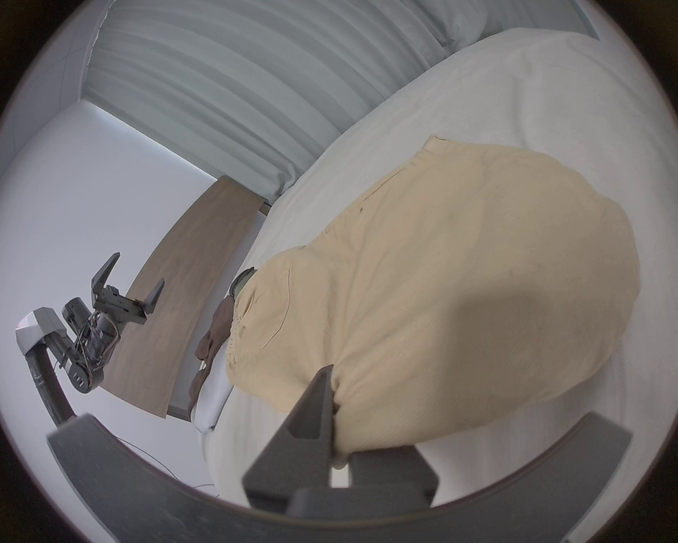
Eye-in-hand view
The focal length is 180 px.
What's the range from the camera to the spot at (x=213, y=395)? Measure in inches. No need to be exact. About 12 inches
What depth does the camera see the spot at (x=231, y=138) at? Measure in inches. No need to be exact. About 36 inches
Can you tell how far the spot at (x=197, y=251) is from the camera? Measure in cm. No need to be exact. About 87 centimeters
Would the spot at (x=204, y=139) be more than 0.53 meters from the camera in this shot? Yes
